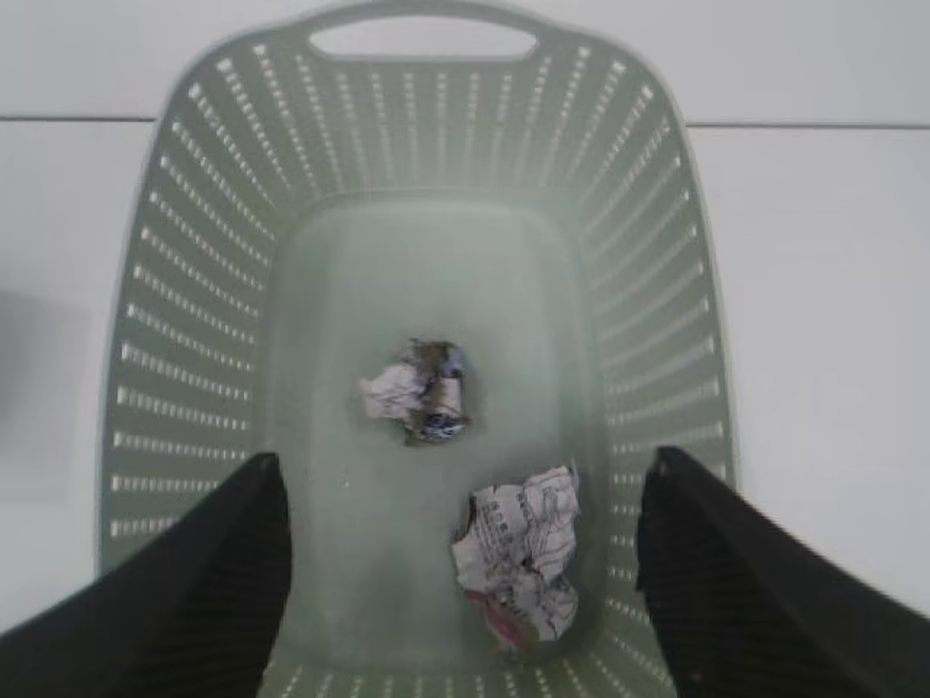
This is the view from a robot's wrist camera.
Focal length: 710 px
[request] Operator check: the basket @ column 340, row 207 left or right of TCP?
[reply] left
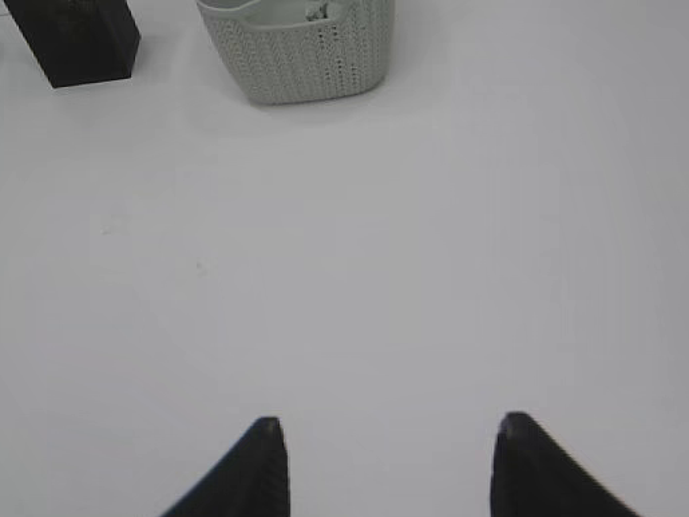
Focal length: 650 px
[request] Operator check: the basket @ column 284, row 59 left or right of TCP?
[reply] left
